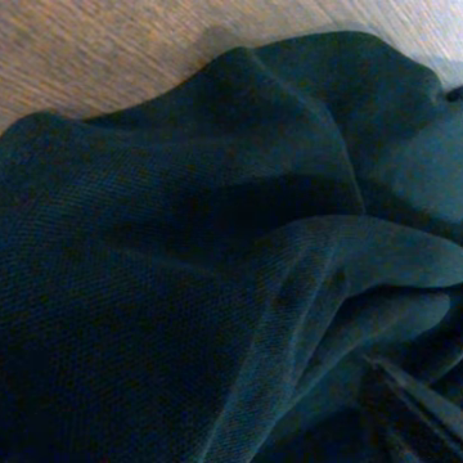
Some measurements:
(1) lateral/vertical alignment correction for the large plain black fabric garment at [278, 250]
Solution: Right 0.018 meters, up 0.020 meters
(2) what's the forward distance to the large plain black fabric garment from the fingertips along the tool axis
Solution: 0.026 meters
